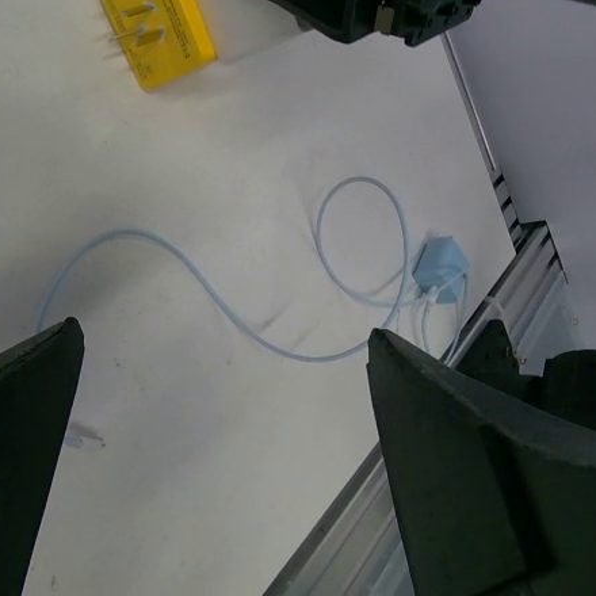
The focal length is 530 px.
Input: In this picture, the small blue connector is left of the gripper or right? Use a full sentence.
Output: For alignment with the small blue connector, the direction of travel is right.
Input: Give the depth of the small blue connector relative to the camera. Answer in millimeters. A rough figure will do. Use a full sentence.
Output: From the lens, the small blue connector is about 454 mm away.
